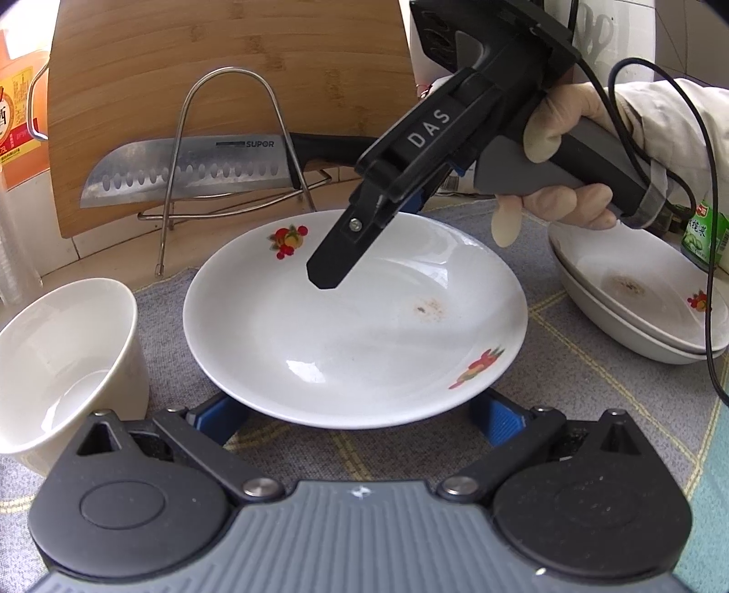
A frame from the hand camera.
<question>What's the distance from my viewpoint to pixel 458,413? Tell me briefly.</question>
<answer>The distance between the lens and pixel 458,413 is 14.7 centimeters.</answer>
<question>What's the distance from my viewpoint to pixel 365,345? Tell me briefly.</question>
<answer>The distance between the lens and pixel 365,345 is 17.2 centimeters.</answer>
<question>What's the distance from my viewpoint to pixel 399,49? Tell me briefly.</question>
<answer>The distance between the lens and pixel 399,49 is 28.2 centimeters.</answer>
<question>What's the distance from my viewpoint to pixel 401,456? Tell me briefly.</question>
<answer>The distance between the lens and pixel 401,456 is 13.1 centimeters.</answer>
<question>What's the distance from my viewpoint to pixel 264,149? Tell me briefly.</question>
<answer>The distance between the lens and pixel 264,149 is 24.3 centimeters.</answer>
